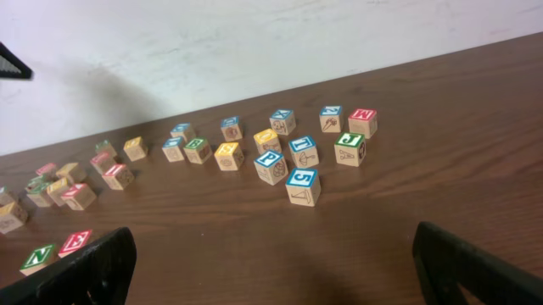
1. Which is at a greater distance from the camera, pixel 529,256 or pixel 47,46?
Pixel 47,46.
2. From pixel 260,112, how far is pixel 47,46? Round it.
47 cm.
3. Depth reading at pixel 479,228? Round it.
24 cm.
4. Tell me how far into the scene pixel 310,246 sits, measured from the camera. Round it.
27 cm.
